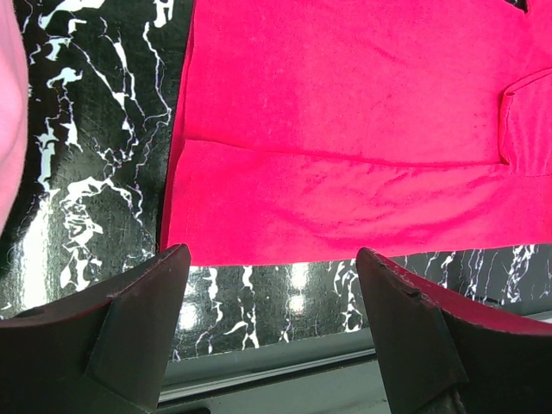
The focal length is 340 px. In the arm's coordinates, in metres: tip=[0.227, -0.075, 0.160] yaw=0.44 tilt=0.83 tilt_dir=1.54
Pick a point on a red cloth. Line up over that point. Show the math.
Red cloth: at (384, 125)
Spot straight below the gripper: (196, 210)
Error right in the image ~ 0.202 m
Error up in the image ~ 0.079 m
Image right, in the arm's axes = (cos(yaw), sin(yaw)) = (cos(0.44), sin(0.44)) = (0.905, 0.426)
Image up, in the arm's axes = (-sin(yaw), cos(yaw)) = (-0.426, 0.905)
Move = error right * image right + error up * image up = 0.202 * (0.905, 0.426) + 0.079 * (-0.426, 0.905) = (0.149, 0.158) m
New position = tip + move = (0.227, -0.075) + (0.149, 0.158) = (0.376, 0.083) m
Length of the move = sqrt(0.149**2 + 0.158**2) = 0.217 m
Lined up to begin with (within 0.02 m)? 0.217 >= 0.02, so no
